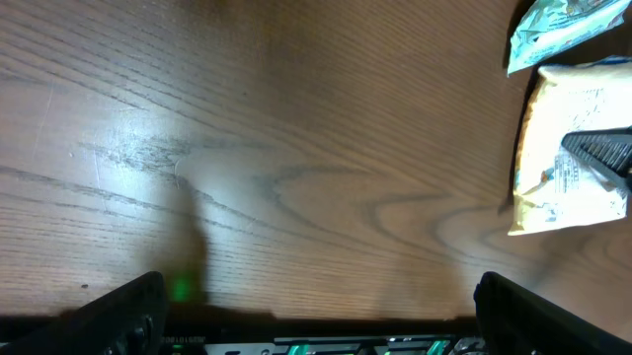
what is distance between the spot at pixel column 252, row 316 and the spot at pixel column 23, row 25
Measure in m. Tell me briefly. About 0.31 m.
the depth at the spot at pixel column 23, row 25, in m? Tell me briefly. I'd say 0.18 m.
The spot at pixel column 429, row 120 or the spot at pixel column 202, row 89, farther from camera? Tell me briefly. I think the spot at pixel column 429, row 120.
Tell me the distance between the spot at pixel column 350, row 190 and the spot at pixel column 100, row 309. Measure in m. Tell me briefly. About 0.26 m apart.
